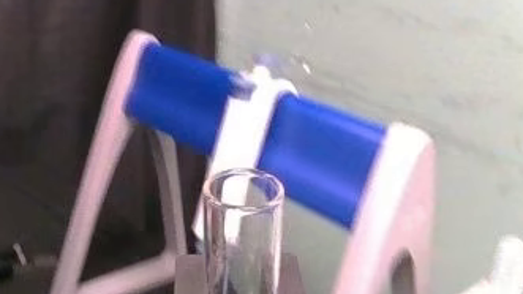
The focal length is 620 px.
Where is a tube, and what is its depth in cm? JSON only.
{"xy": [237, 212], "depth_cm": 13.3}
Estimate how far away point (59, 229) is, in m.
0.75
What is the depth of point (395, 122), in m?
0.83
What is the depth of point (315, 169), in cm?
41.9
